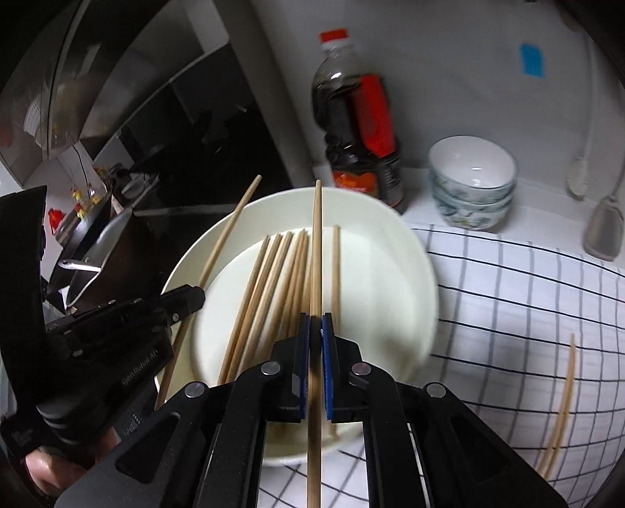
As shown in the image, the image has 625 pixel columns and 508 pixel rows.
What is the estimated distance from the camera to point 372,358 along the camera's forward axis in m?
0.201

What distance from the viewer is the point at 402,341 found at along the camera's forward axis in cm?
20.1

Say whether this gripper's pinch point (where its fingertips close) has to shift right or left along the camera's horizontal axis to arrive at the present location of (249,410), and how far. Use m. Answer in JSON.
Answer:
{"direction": "left", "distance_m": 0.019}

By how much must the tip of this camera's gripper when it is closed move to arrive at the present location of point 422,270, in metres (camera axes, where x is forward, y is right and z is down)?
(0.053, 0.088, -0.033)

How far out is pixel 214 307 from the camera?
28.9 cm

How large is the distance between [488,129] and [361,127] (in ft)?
0.640

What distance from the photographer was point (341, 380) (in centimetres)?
7.9

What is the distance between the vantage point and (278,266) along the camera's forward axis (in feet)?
0.966

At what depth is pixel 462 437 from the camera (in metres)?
0.050

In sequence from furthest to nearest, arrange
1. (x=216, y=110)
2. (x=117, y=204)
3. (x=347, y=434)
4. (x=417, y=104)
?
(x=117, y=204)
(x=216, y=110)
(x=417, y=104)
(x=347, y=434)

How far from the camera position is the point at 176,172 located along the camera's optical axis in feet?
1.497

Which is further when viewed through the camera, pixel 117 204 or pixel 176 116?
pixel 117 204

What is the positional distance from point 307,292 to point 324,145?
267 millimetres

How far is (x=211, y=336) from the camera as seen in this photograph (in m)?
0.264

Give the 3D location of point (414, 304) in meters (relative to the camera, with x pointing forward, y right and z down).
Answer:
(0.212, 0.095, 0.036)

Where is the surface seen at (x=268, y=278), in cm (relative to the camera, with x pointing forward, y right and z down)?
(29.2, -5.6, 1.5)

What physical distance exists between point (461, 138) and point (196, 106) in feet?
1.299

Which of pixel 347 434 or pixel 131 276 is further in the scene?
pixel 131 276

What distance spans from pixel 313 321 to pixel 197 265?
233mm

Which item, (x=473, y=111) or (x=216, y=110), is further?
(x=216, y=110)

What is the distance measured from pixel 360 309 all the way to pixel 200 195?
1.447ft

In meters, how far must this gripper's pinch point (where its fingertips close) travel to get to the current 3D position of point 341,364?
0.042

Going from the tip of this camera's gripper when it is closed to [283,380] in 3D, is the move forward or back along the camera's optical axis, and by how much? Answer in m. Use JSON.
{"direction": "back", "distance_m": 0.052}

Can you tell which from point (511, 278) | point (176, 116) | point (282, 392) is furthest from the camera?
point (176, 116)

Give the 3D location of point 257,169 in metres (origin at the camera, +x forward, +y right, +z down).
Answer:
(0.365, -0.092, -0.160)

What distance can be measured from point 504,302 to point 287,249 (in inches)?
10.89

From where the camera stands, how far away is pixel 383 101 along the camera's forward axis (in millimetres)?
201
